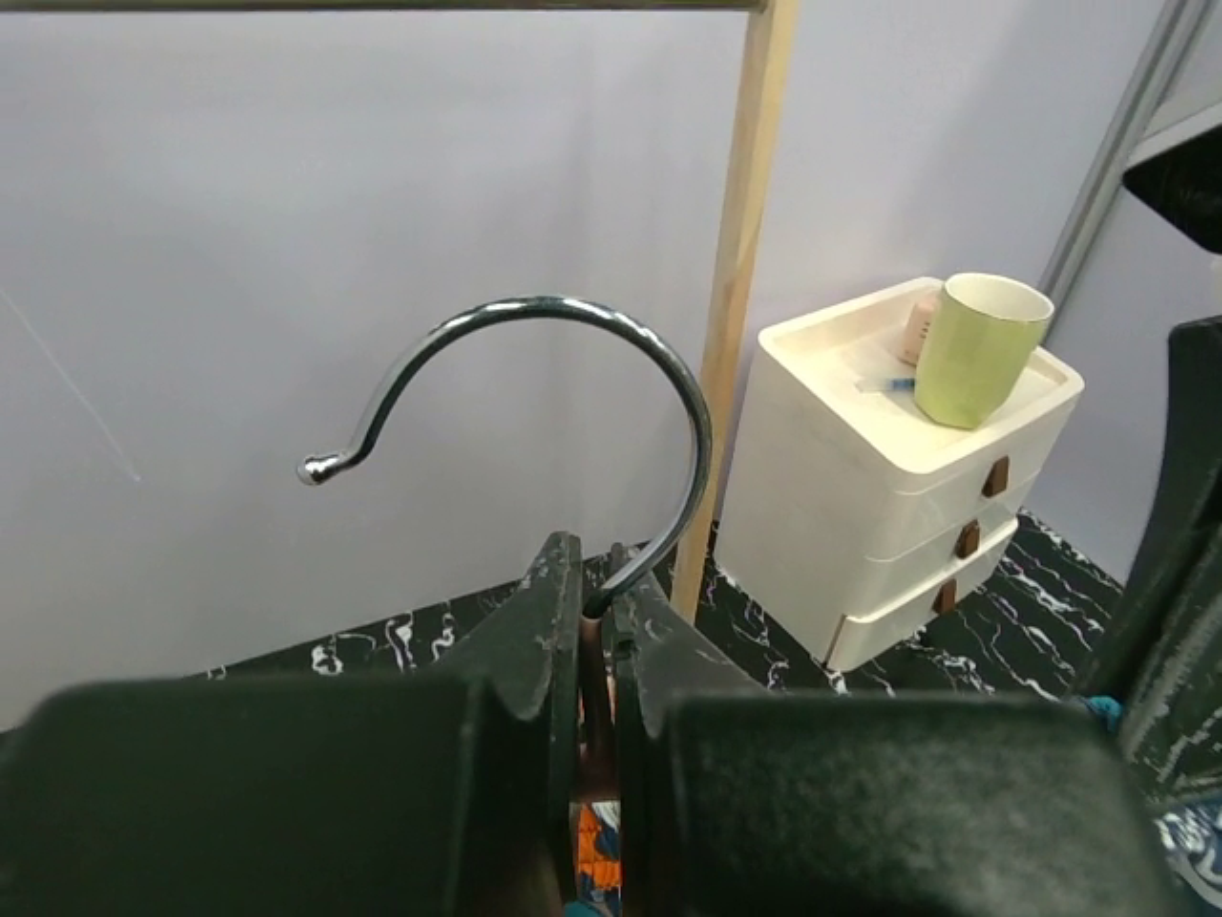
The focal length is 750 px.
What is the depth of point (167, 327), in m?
0.491
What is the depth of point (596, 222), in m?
0.583
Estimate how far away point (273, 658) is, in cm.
70.4
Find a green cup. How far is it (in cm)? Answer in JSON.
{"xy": [990, 323], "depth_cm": 56.5}
